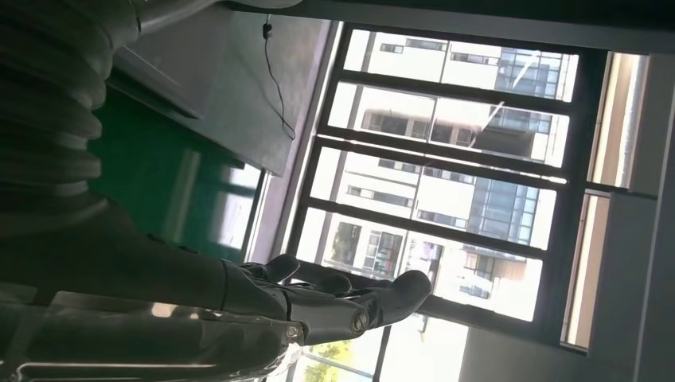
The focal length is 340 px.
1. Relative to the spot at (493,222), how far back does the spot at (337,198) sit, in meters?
0.45 metres
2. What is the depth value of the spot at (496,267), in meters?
2.63 metres
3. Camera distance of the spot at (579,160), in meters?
2.59 metres
